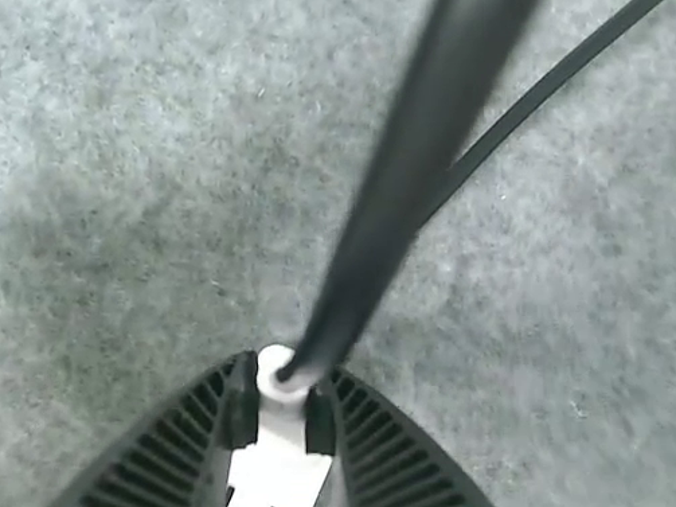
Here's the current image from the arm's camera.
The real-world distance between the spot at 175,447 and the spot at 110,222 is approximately 10 centimetres.
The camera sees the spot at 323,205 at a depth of 18 centimetres.
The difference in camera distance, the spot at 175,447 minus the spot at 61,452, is -8 centimetres.
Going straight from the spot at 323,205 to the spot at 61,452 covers 10 centimetres.
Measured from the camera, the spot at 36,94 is 18 centimetres away.
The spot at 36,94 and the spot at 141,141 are 4 centimetres apart.
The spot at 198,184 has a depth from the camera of 18 centimetres.
